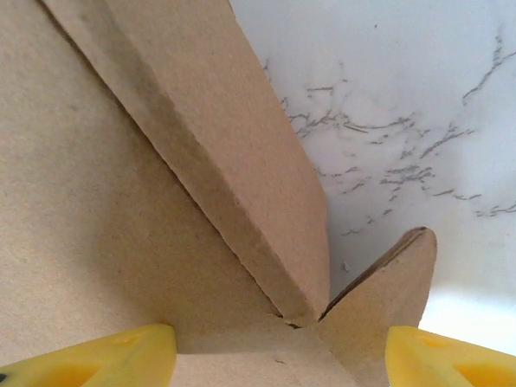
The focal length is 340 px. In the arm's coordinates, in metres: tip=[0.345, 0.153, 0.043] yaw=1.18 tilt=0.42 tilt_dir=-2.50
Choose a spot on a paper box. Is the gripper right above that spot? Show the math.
Paper box: pixel (162, 194)
Spot straight below the gripper: (279, 342)
Gap right in the picture ≈ -0.021 m
Gap up in the picture ≈ 0.042 m
Picture right, in the arm's axes = (cos(yaw), sin(yaw)) = (cos(1.18), sin(1.18)) = (0.381, 0.925)
Picture up, in the arm's axes = (-sin(yaw), cos(yaw)) = (-0.925, 0.381)
Move = gap right · picture right + gap up · picture up = -0.021 · (0.381, 0.925) + 0.042 · (-0.925, 0.381) = (-0.047, -0.003) m
New position = tip + move = (0.345, 0.153) + (-0.047, -0.003) = (0.298, 0.150) m
Length of the move = √((-0.047)² + (-0.003)²) = 0.047 m
Lined up (within 0.02 m)? 0.047 ≥ 0.02, so no
